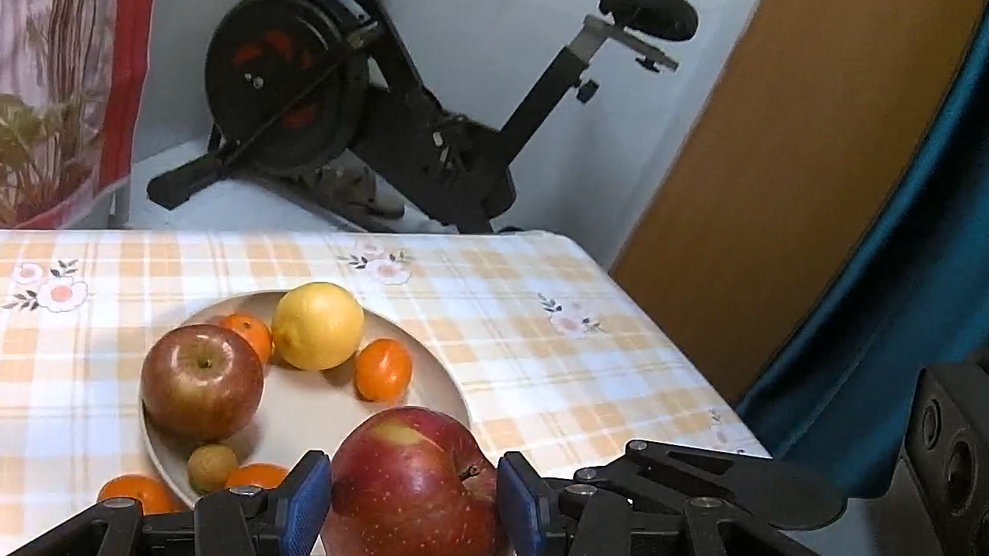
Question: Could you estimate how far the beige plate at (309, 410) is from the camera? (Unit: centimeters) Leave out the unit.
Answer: 34.8

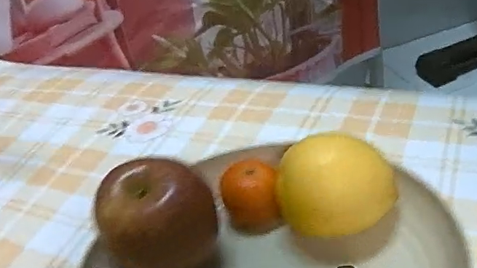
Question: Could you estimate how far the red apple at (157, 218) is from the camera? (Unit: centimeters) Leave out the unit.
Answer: 25.5

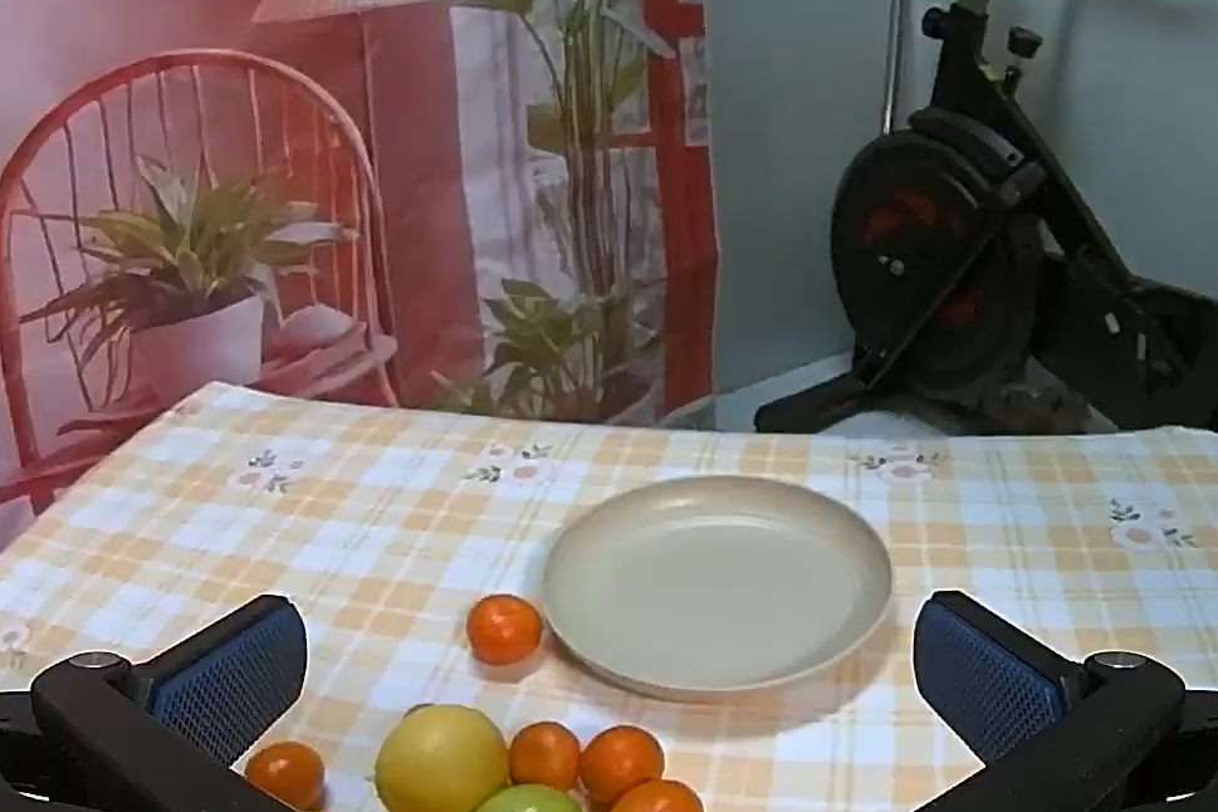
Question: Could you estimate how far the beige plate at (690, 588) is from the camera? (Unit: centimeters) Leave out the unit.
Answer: 53.2

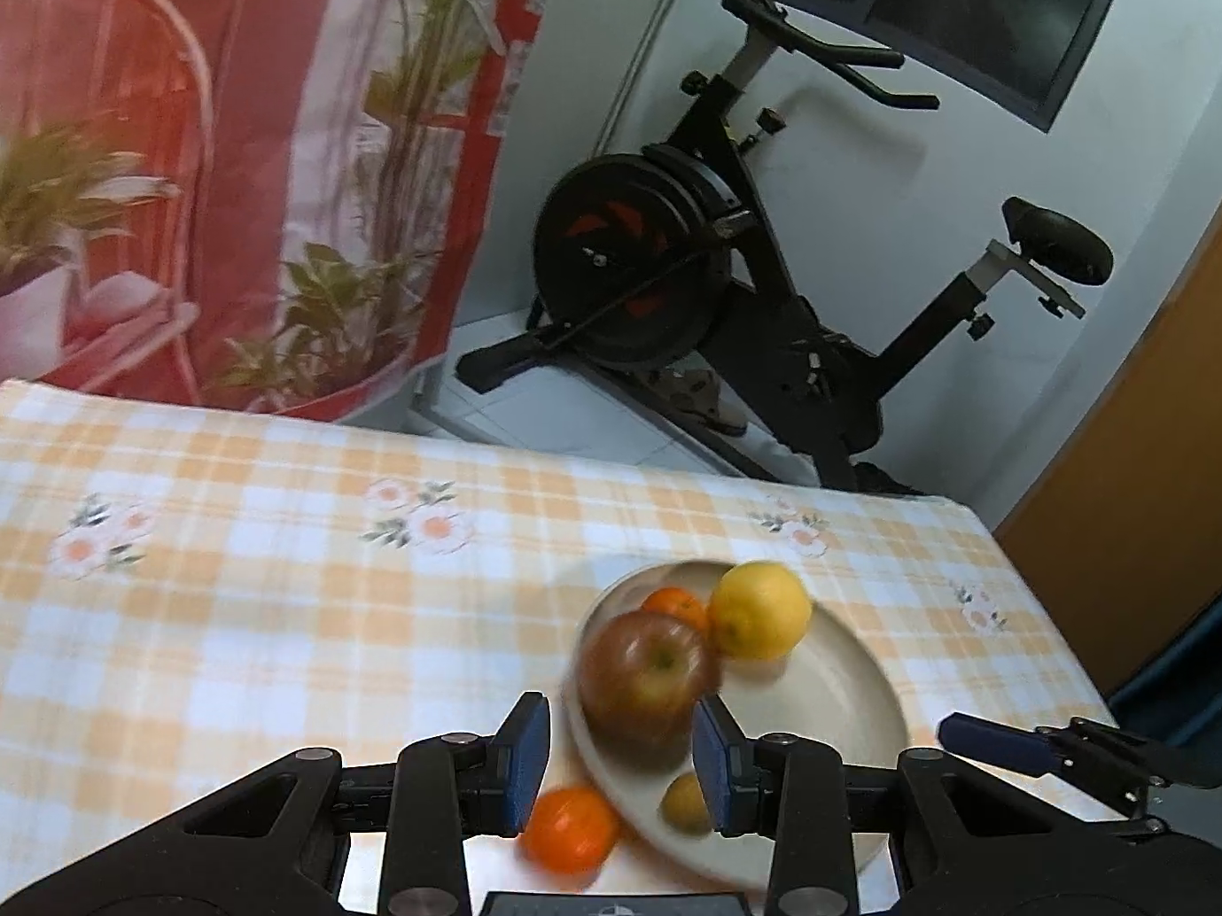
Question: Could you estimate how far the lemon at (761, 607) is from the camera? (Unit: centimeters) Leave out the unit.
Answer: 34.1

